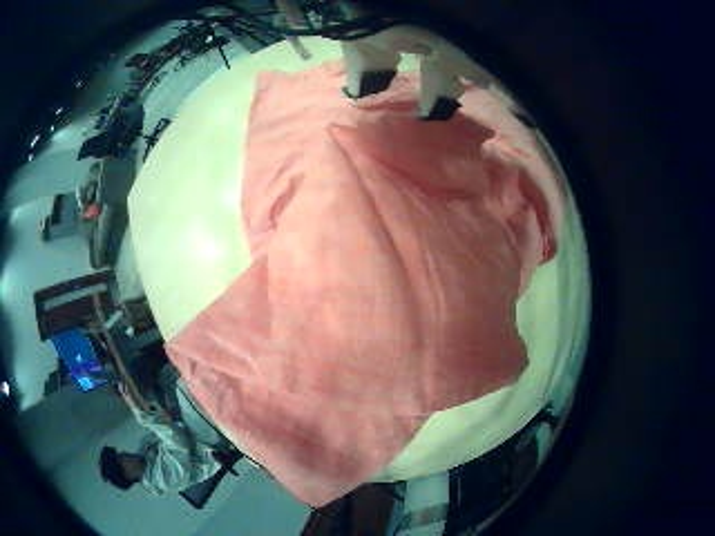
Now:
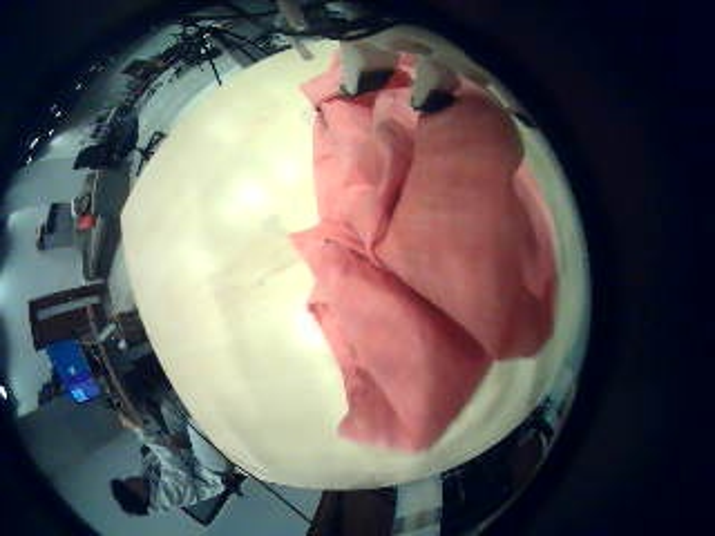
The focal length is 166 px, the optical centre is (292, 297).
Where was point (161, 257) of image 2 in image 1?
[172, 239]
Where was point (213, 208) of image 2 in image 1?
[234, 183]
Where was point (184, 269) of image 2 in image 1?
[198, 251]
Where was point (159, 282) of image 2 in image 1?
[170, 266]
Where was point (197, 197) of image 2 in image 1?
[215, 172]
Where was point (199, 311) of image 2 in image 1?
[216, 297]
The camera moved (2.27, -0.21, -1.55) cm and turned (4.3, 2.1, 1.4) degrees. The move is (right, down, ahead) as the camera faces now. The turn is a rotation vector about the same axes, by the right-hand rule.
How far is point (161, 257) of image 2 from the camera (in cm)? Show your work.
In image 1: (172, 239)
Lens distortion: too large to triangulate
Depth: about 21.4 cm
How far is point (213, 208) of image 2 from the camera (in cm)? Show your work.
In image 1: (234, 183)
Lens distortion: too large to triangulate
Depth: about 16.3 cm
